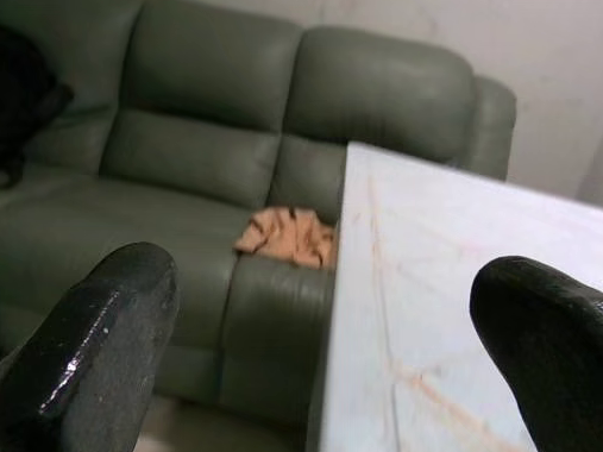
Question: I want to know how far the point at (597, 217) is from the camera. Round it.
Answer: 76cm.

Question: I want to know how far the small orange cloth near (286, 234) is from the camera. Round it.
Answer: 106cm.

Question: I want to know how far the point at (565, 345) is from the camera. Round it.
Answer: 7cm.

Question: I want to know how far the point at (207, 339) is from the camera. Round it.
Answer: 94cm.

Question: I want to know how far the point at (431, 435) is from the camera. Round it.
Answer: 23cm.

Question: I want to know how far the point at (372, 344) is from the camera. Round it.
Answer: 30cm.

